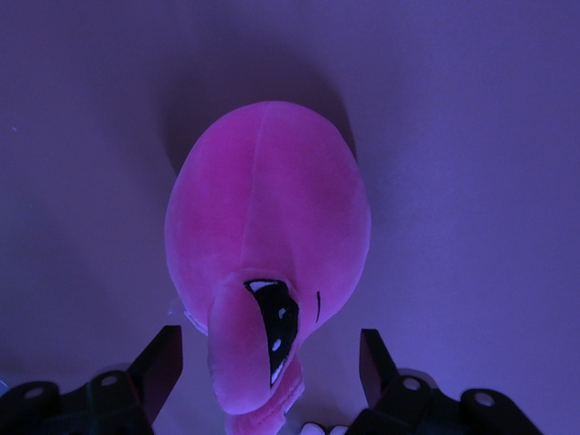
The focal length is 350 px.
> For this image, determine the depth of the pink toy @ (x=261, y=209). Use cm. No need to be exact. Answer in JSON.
{"estimate_cm": 18}
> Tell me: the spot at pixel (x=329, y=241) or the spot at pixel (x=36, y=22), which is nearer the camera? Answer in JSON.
{"estimate": "spot at pixel (x=329, y=241)"}
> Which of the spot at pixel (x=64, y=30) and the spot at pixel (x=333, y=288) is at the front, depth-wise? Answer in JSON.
{"estimate": "spot at pixel (x=333, y=288)"}
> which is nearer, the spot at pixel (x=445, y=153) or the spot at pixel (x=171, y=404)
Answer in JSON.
{"estimate": "spot at pixel (x=445, y=153)"}
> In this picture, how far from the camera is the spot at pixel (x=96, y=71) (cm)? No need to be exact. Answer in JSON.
{"estimate_cm": 27}
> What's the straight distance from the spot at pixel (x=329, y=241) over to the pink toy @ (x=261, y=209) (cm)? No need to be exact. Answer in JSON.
{"estimate_cm": 4}
